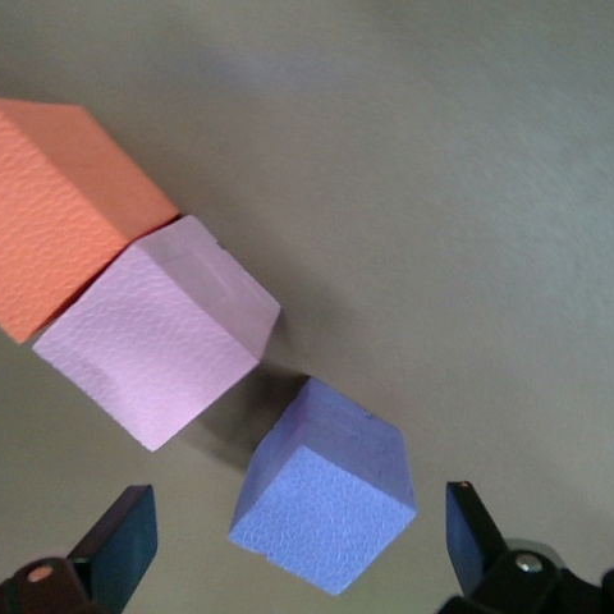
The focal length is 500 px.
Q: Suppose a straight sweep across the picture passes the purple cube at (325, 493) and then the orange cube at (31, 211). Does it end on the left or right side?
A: Left
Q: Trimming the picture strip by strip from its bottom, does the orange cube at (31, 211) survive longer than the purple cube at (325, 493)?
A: Yes
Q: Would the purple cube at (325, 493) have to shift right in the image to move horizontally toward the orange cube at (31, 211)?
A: No
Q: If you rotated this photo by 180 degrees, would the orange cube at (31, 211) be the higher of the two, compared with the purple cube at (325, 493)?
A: No
